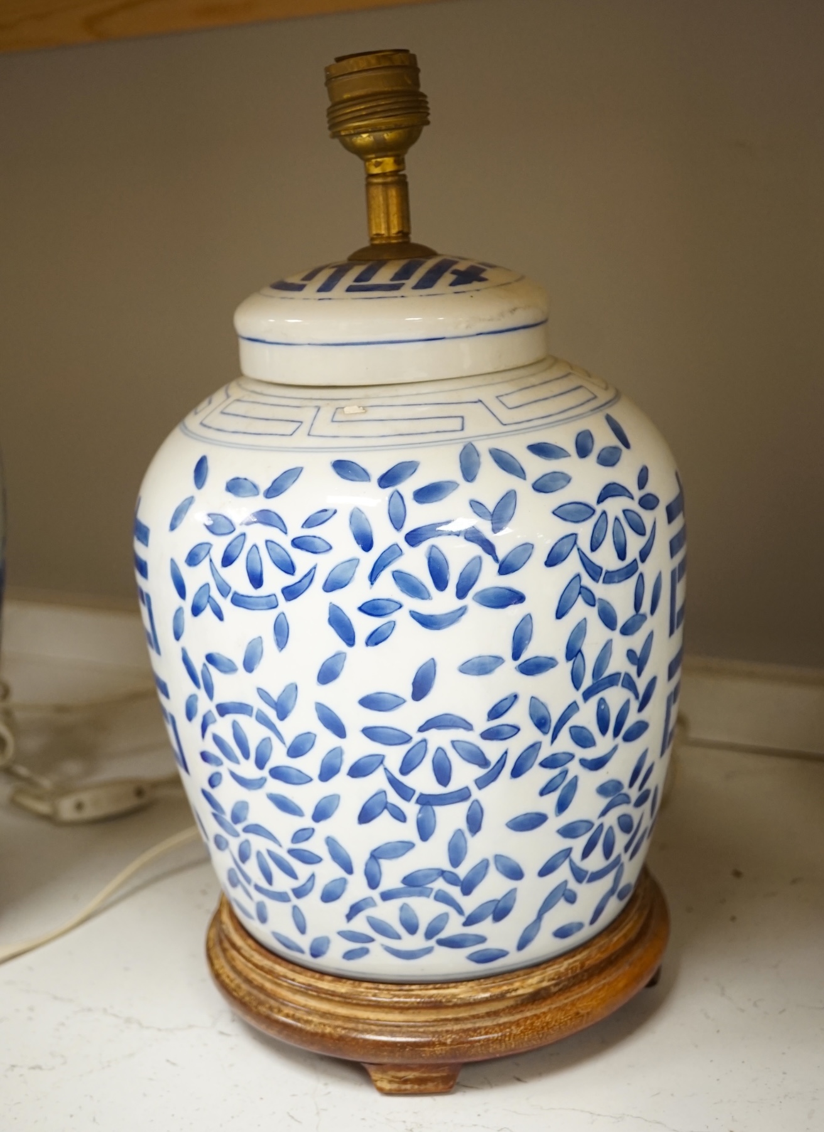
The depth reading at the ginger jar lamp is 66.2 cm.
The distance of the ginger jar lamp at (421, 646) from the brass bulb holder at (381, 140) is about 18.6 cm.
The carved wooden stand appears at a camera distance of 71.6 cm.
